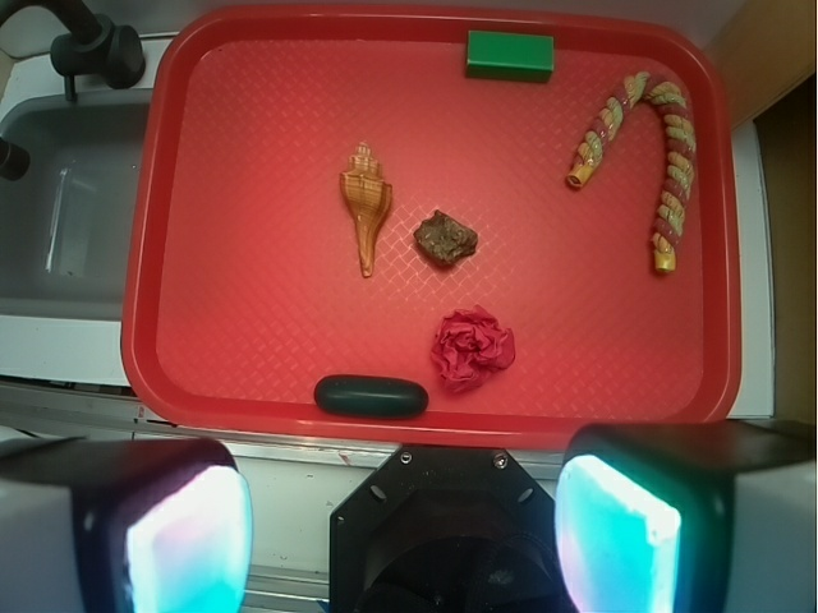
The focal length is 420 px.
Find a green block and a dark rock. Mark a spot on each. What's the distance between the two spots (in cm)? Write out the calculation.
Green block: at (509, 54), depth ~ 29.1 cm
Dark rock: at (445, 238), depth ~ 27.1 cm
Gap across the image ~ 14.5 cm
Depth gap = 29.1 - 27.1 = 2.0 cm
Total distance = sqrt(gap across the image**2 + depth gap**2) = sqrt(14.5**2 + 2.0**2) = 14.6 cm
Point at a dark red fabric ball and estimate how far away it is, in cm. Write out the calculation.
Location: (472, 348)
Opposite edges: (437, 368), (500, 326)
Span in pixels = sqrt((500 - 437)**2 + (368 - 326)**2) = 76 px
Physical span ~ 4.7 cm
Distance = focal length * physical span / span in pixels = 420 * 4.7 / 76 = 26.0 cm
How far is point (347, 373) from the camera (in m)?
0.28
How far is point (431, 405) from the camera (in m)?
0.28
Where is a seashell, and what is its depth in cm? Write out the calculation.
Location: (367, 206)
Opposite edges: (350, 214), (391, 204)
Span in pixels = sqrt((391 - 350)**2 + (214 - 204)**2) = 42 px
Physical span ~ 2.8 cm
Distance = focal length * physical span / span in pixels = 420 * 2.8 / 42 = 28.0 cm
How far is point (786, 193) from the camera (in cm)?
27.2
